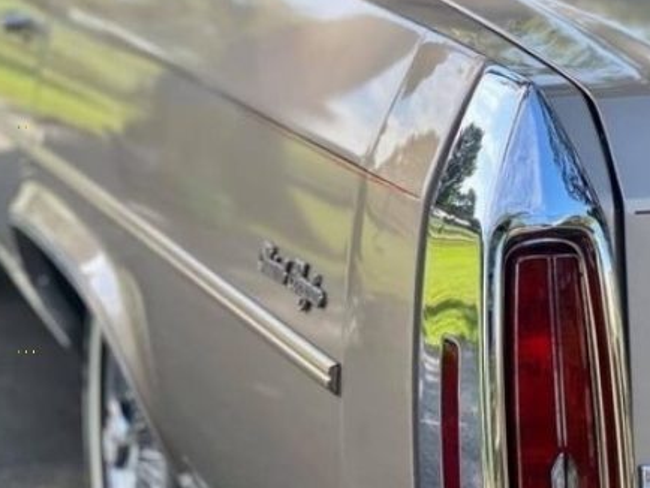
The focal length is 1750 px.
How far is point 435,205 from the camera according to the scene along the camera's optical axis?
1.92 metres

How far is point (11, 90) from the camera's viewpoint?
388 centimetres

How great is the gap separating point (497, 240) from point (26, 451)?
9.67 feet

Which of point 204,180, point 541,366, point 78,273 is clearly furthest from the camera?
point 78,273

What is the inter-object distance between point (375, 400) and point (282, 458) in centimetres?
35

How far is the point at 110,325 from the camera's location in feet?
9.81

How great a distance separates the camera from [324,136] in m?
2.24

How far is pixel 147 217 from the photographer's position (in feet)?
9.33

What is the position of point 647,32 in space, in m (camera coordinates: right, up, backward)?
(0.41, 0.27, -2.22)

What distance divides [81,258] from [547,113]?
148cm

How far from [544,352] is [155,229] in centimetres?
107

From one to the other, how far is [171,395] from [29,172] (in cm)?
105

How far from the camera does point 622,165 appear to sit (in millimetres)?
1934

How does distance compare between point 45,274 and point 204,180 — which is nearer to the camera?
point 204,180

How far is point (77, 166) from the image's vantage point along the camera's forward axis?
10.7 ft

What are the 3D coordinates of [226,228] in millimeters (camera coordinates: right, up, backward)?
(-140, 23, -2515)

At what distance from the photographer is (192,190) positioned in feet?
8.70

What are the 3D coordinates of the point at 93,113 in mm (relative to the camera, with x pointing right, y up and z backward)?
(-415, 236, -3169)

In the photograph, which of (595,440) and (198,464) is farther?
(198,464)

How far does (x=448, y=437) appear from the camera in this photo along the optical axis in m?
1.90

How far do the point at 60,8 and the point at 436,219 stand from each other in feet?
5.80

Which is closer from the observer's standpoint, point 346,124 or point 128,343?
point 346,124

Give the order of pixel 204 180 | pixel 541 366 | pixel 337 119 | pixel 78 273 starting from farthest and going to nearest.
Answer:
pixel 78 273, pixel 204 180, pixel 337 119, pixel 541 366
